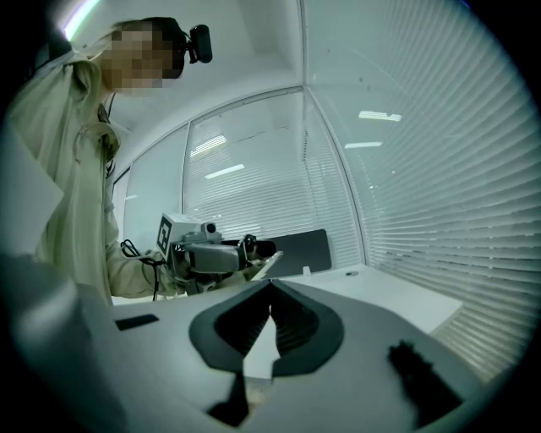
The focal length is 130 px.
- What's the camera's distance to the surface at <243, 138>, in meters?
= 0.950
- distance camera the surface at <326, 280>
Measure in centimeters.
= 56.0
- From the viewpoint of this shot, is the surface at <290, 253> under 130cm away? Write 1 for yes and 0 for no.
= 1
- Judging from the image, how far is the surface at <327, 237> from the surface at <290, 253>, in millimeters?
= 250
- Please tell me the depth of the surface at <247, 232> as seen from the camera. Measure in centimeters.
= 82.4
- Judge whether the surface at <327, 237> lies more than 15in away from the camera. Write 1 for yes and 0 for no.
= 1
